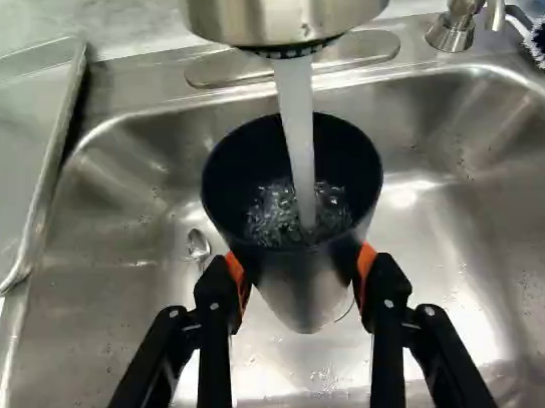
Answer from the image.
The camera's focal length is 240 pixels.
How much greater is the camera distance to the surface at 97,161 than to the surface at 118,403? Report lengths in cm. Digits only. 21.9
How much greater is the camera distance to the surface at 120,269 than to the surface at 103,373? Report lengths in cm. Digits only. 4.6
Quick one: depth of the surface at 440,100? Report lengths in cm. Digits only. 28.8
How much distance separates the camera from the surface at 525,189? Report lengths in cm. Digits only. 26.6
